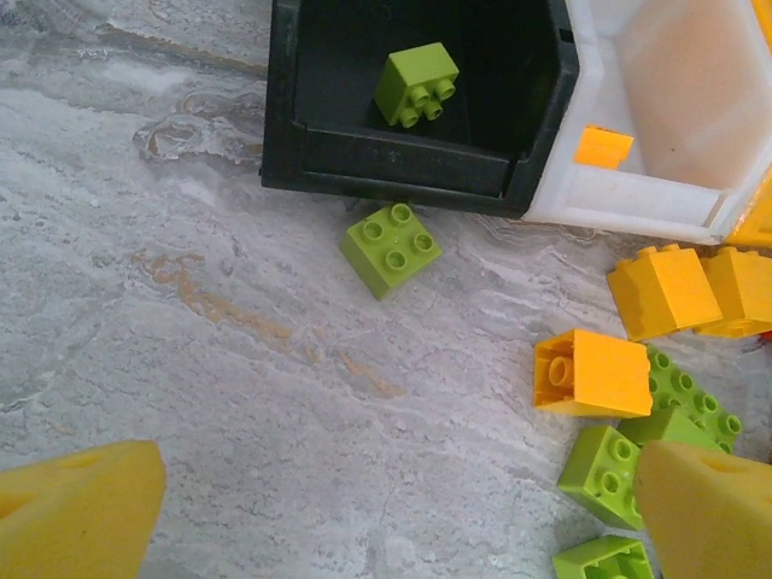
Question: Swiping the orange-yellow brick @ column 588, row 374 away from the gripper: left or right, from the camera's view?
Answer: right

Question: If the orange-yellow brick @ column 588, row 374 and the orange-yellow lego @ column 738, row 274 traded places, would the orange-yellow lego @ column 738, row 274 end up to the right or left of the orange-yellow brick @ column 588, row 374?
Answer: left

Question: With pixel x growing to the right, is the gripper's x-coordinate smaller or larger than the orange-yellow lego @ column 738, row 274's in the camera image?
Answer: smaller

